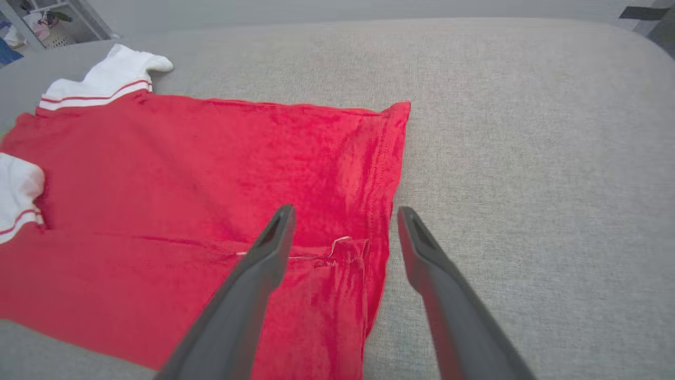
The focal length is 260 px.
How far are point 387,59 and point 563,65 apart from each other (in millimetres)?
172

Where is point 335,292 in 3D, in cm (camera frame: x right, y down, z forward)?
(-0.1, 6.3, 15.6)

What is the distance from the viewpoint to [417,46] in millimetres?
282

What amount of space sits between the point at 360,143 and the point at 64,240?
0.264 m

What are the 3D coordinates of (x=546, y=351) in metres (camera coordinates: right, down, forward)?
(0.118, 0.091, 0.139)

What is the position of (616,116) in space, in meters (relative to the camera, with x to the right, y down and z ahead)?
(0.239, -0.061, 0.208)

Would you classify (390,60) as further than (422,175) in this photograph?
Yes

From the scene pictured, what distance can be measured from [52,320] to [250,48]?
12.86 inches

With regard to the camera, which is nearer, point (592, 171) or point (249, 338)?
point (249, 338)

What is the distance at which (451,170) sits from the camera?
0.196 m

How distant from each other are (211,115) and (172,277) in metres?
0.152

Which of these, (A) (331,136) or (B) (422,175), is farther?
(A) (331,136)

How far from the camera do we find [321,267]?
16.4 centimetres

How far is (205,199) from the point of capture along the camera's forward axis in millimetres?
205

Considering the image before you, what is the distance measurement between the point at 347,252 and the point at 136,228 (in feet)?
0.561

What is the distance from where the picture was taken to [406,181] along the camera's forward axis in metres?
0.195

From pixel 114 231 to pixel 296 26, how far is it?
12.59 inches

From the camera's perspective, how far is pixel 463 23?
0.304 metres

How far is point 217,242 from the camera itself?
0.188 m

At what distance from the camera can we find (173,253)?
0.618 feet

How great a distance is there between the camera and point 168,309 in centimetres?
17.2

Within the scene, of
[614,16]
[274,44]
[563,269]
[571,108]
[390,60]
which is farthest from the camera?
[614,16]

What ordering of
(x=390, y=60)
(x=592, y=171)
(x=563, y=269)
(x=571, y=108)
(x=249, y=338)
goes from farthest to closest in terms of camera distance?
(x=390, y=60) → (x=571, y=108) → (x=592, y=171) → (x=563, y=269) → (x=249, y=338)
